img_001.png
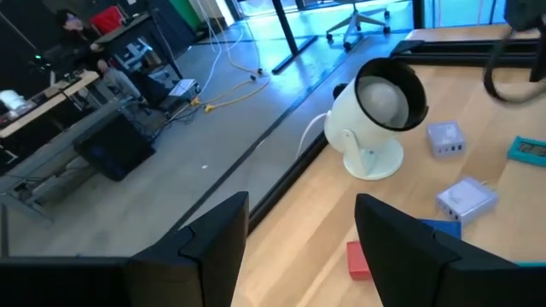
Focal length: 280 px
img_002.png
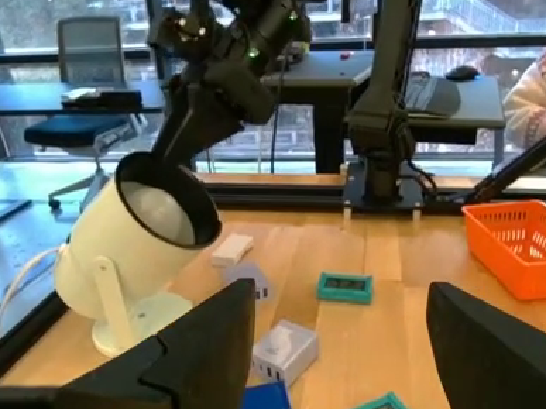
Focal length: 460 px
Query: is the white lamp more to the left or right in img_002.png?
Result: left
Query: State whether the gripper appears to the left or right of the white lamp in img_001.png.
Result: left
